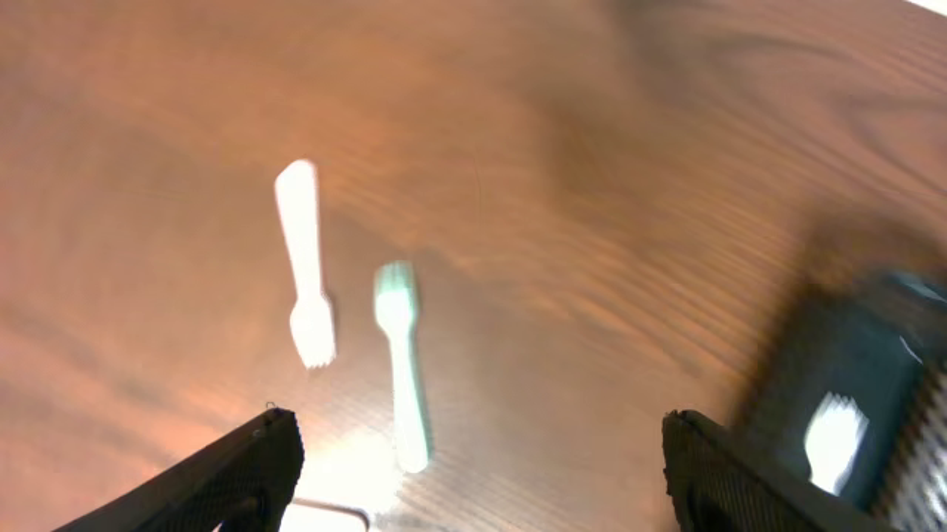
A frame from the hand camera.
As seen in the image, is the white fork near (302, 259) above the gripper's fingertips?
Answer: yes
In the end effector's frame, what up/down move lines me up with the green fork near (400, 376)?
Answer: down: 16.9 cm
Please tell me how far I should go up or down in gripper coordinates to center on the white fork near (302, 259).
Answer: down: 9.2 cm
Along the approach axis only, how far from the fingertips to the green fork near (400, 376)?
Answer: around 22.7 cm
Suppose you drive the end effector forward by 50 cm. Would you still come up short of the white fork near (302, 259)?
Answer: no
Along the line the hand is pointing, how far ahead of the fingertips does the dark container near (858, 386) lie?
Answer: around 20.8 cm
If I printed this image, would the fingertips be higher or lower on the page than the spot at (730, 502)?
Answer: higher
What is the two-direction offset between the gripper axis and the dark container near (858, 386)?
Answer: right: 28.3 cm, down: 16.3 cm
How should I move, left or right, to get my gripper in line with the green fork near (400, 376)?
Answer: left
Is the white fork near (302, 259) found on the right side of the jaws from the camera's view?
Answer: no
